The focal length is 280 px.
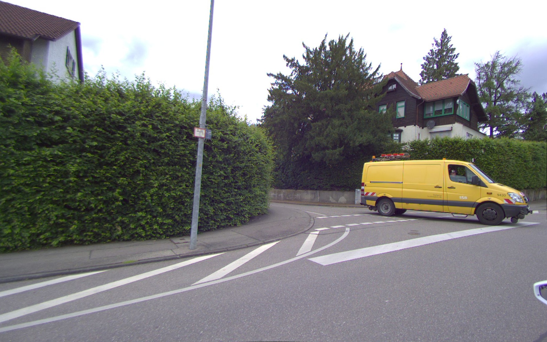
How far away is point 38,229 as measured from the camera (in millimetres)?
5954

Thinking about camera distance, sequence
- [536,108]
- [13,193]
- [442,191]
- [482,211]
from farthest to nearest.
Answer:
[536,108]
[442,191]
[482,211]
[13,193]

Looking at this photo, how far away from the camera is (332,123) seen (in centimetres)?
2049

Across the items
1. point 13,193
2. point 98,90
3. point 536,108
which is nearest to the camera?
point 13,193

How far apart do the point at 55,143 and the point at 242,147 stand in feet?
15.6

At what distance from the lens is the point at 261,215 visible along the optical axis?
33.8 feet

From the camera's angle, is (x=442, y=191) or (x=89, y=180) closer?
(x=89, y=180)

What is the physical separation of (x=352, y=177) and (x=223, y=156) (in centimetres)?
1655

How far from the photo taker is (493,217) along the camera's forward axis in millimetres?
10861

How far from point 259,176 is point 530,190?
27.1m

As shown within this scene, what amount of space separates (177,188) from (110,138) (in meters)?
1.97

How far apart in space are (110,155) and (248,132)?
487 centimetres

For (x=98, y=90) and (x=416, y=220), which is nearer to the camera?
(x=98, y=90)

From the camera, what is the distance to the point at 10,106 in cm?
613

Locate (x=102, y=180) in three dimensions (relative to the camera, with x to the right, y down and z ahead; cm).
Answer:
(-412, 18, 667)

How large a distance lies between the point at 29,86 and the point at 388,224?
10.6 m

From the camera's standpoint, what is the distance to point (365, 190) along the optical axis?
1290cm

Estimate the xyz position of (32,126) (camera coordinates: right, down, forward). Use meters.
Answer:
(-5.36, -0.98, 6.17)

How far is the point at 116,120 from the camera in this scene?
22.6ft

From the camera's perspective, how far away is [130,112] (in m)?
7.20

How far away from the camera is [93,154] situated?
22.1ft

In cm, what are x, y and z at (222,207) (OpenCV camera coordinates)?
(-161, 102, 851)
